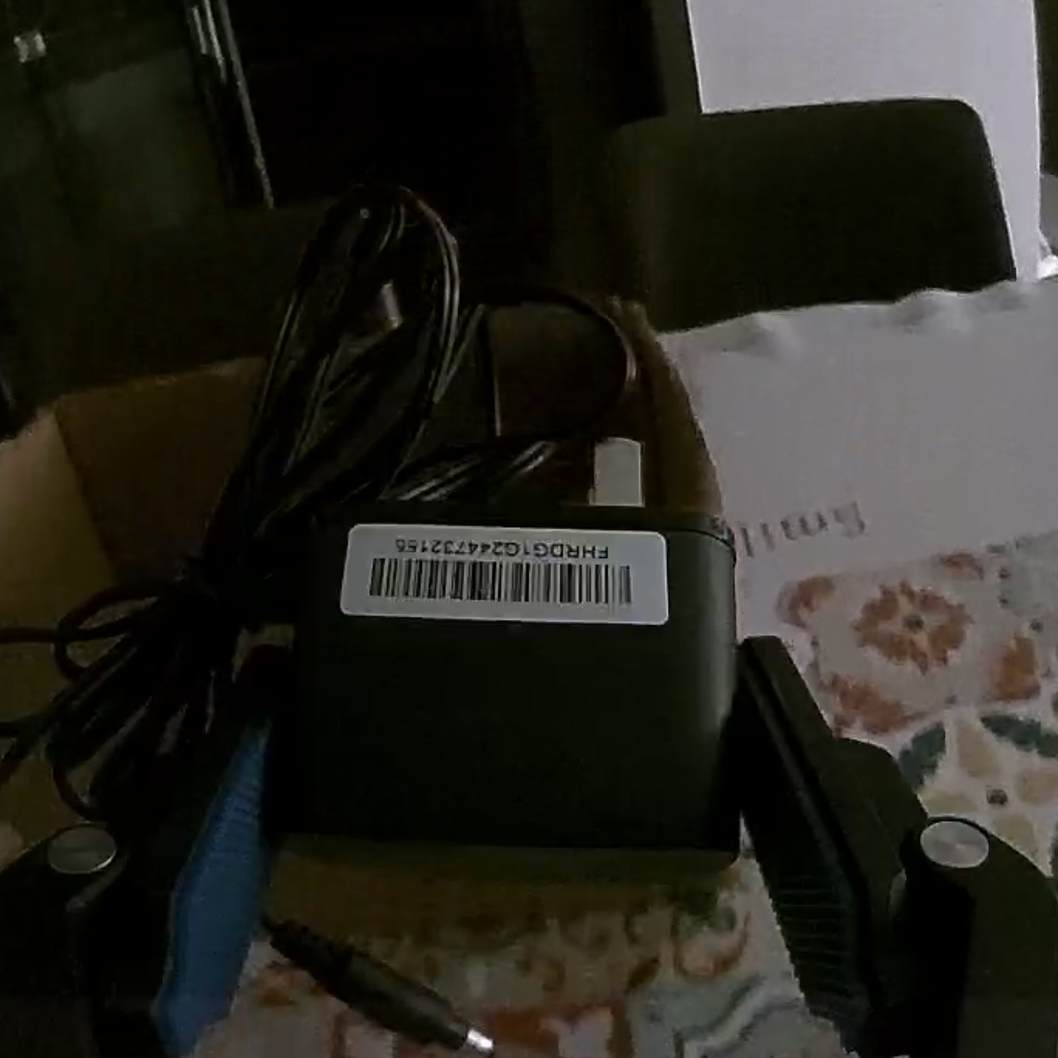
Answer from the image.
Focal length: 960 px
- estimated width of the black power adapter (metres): 0.047
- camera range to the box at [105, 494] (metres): 0.356
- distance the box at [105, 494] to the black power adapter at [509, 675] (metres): 0.304
